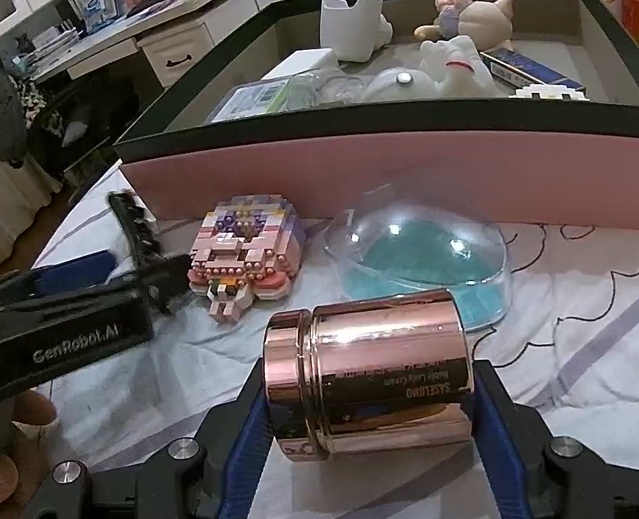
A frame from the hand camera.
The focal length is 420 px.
Q1. Camera distance of the point at (42, 449)? [inches] Return JSON.
A1. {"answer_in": 6.3}

Q2. Along the optical axis, what's the offset from the point at (102, 392) to the point at (602, 85)? [inches] Return JSON.
A2. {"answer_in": 1.3}

Q3. Estimate the camera's range to the point at (485, 141). [inches] Return JSON.
A3. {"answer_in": 5.5}

Q4. How far from the camera would you say the point at (594, 16) is? [inches] Return JSON.
A4. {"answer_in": 7.7}

